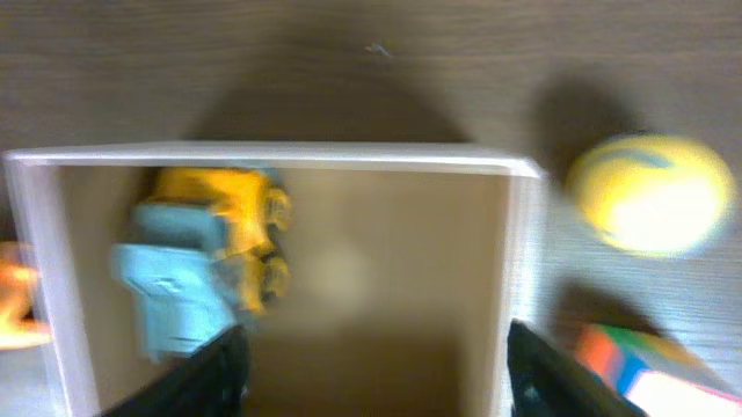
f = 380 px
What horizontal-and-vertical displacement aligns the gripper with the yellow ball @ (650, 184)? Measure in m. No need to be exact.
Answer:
right 0.12 / up 0.01
